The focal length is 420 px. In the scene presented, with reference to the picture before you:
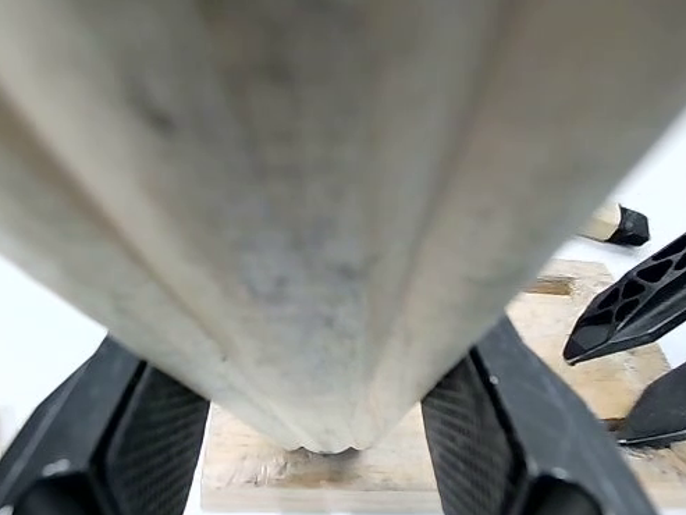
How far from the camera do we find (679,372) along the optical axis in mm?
201

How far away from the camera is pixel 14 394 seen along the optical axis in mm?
176

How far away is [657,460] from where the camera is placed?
19.7 cm

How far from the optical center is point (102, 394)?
58mm

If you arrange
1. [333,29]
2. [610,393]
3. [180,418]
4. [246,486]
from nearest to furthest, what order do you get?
[333,29] < [180,418] < [246,486] < [610,393]

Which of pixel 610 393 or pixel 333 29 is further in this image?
pixel 610 393

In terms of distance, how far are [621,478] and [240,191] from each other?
5.7 cm

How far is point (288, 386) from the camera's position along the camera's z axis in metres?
0.071

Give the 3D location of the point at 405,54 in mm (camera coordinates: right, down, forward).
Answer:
(5, -17, 36)

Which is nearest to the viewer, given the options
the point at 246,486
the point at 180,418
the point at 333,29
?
the point at 333,29

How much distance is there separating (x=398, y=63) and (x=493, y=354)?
45 millimetres

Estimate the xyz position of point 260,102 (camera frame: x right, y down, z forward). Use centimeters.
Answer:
(-0.7, -1.4, 3.8)

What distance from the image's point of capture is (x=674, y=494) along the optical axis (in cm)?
19.2

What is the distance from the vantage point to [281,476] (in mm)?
151

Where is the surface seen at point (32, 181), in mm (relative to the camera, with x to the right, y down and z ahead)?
(-31, -8, 41)

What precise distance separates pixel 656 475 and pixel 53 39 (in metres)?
0.254

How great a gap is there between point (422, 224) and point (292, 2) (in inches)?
1.01

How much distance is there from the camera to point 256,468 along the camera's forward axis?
15.1 cm

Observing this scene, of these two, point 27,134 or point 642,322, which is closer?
point 27,134

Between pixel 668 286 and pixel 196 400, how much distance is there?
0.192 metres

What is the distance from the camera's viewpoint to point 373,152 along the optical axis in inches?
1.63

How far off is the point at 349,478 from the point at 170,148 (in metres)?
0.149

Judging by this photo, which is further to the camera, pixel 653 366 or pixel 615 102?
pixel 653 366
